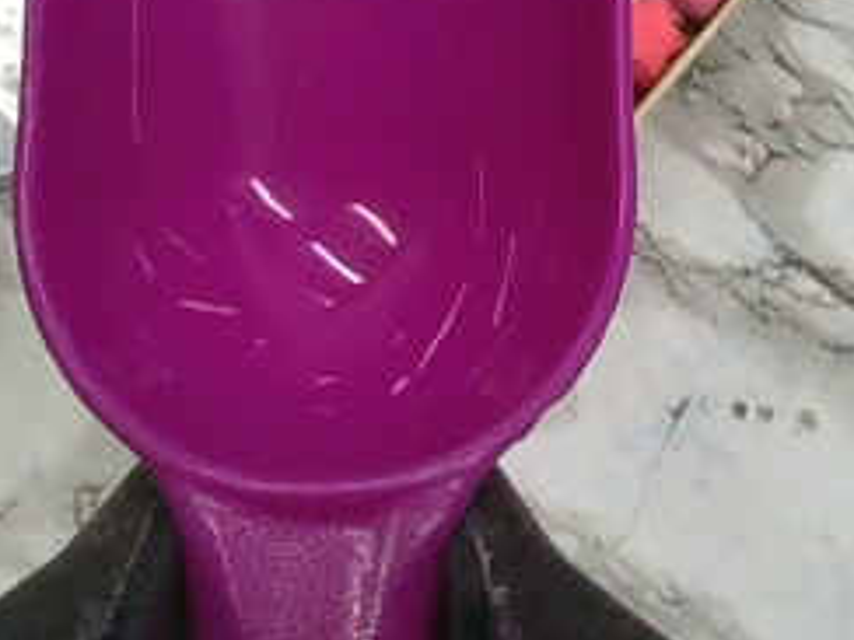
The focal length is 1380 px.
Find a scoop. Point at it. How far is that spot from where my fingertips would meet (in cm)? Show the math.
Where the fingertips would meet: pixel (338, 473), depth ≈ 14.9 cm
Scoop: pixel (323, 159), depth ≈ 14.7 cm
Ahead = object depth − fingertip depth = 14.7 − 14.9 = -0.2 cm
Right of the fingertips ≈ -0.2 cm
Down from the fingertips ≈ -3.4 cm
Straight-line distance = √(ahead² + right² + down²) = √((-0.2)² + (-0.2)² + (-3.4)²) = 3.4 cm
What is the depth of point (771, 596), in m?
0.35
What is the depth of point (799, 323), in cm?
36.8
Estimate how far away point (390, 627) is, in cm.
11.8
